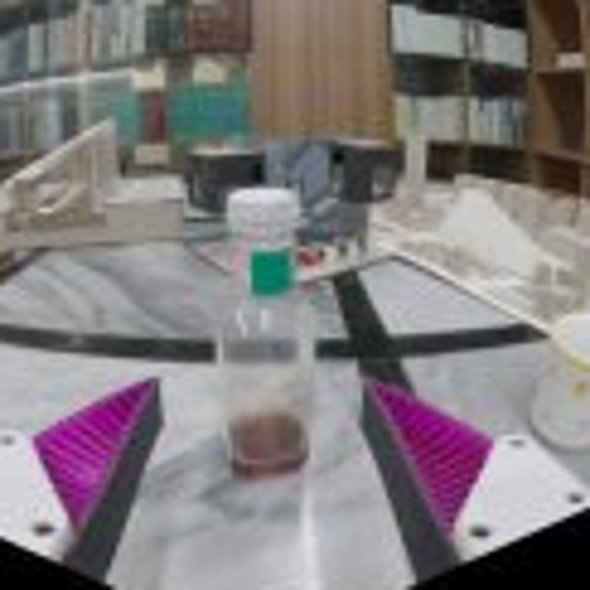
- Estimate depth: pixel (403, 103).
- About 2.09 m from the camera.
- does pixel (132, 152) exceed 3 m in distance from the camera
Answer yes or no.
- no
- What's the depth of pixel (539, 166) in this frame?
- Somewhere near 2.26 m.
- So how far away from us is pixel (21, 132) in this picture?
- Around 2.01 m.
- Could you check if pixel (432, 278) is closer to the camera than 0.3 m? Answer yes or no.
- no
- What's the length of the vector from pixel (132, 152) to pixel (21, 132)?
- Approximately 0.74 m.
